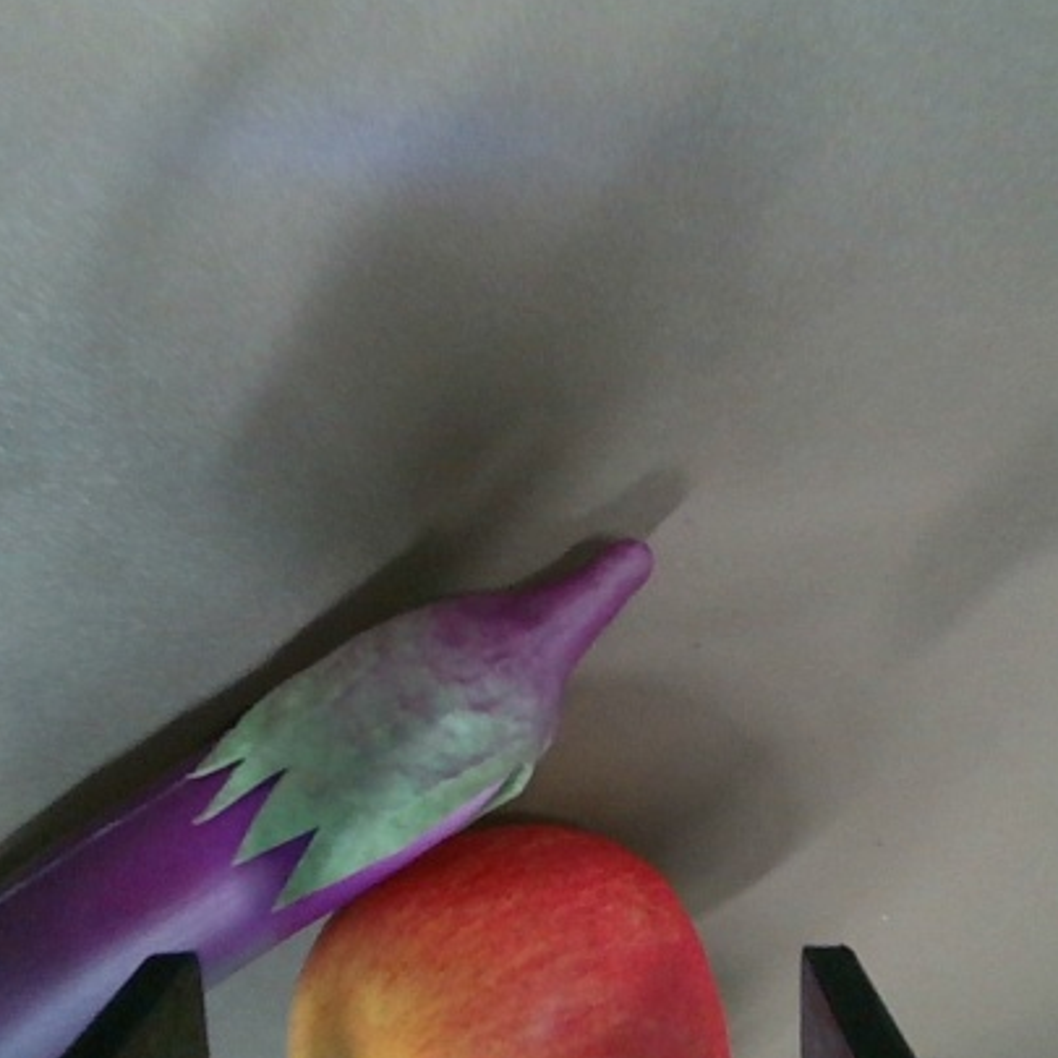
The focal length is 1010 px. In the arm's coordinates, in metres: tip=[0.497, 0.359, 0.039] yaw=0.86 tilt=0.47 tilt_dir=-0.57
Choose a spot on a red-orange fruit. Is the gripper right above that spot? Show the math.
Red-orange fruit: pixel (515, 1025)
Going straight down, the gripper lands at: (504, 967)
Offset right in the picture ≈ 0.001 m
Offset up in the picture ≈ -0.002 m
Picture right, in the arm's axes = (cos(yaw), sin(yaw)) = (cos(0.86), sin(0.86)) = (0.652, 0.758)
Picture up, in the arm's axes = (-sin(yaw), cos(yaw)) = (-0.758, 0.652)
Move = offset right × picture right + offset up × picture up = 0.001 × (0.652, 0.758) + (-0.002) × (-0.758, 0.652) = (0.002, -0.001) m
New position = tip + move = (0.497, 0.359) + (0.002, -0.001) = (0.499, 0.358) m
Length of the move = √(0.002² + (-0.001)²) = 0.002 m
Lined up (within 0.02 m)? 0.002 < 0.02, so yes
